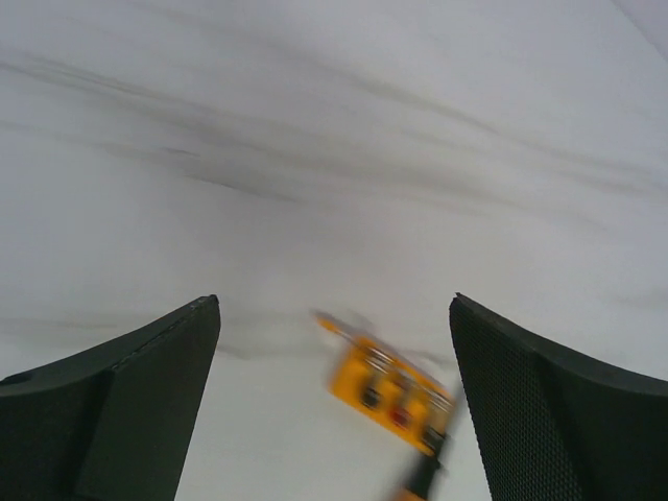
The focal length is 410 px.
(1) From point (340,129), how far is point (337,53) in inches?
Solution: Approx. 2.3 in
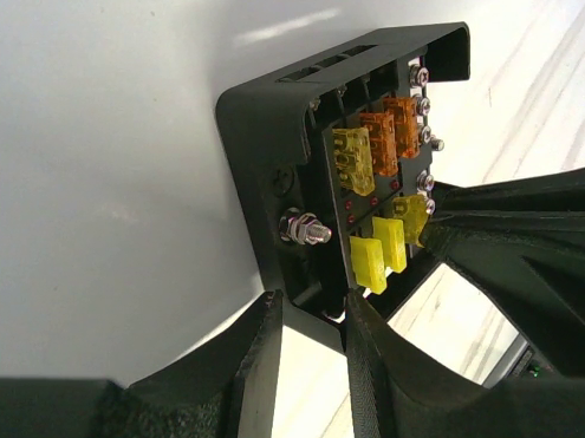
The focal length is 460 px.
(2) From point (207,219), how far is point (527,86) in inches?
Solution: Approx. 10.2 in
